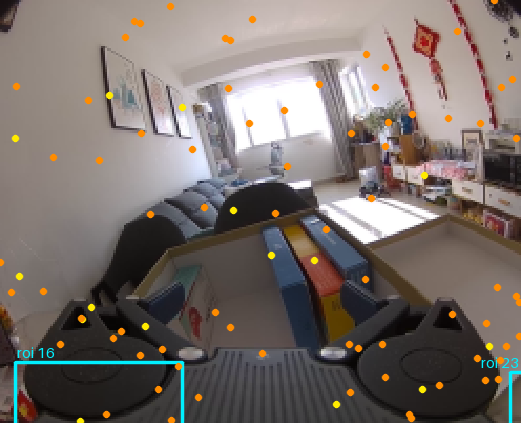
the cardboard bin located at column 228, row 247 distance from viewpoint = 0.36 meters
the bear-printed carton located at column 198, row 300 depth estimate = 0.31 meters
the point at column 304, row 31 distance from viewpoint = 2.64 meters
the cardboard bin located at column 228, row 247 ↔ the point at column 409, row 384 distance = 0.33 meters
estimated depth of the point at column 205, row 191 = 2.60 meters
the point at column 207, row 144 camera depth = 3.74 meters
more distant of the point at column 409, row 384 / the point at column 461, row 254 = the point at column 461, row 254
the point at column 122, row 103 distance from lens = 1.39 meters
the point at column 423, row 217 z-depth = 2.09 meters
